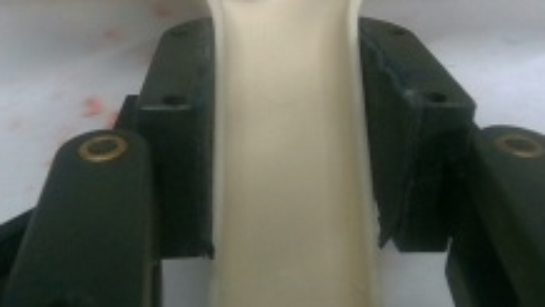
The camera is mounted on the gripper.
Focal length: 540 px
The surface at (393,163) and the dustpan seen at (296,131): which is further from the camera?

Probably the dustpan seen at (296,131).

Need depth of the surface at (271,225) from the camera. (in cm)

9.9 centimetres or so.

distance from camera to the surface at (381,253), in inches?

That's 4.0 inches.

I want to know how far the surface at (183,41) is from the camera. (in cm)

About 9.1 centimetres.

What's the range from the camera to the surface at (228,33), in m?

Approximately 0.103 metres.

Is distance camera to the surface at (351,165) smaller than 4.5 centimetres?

no

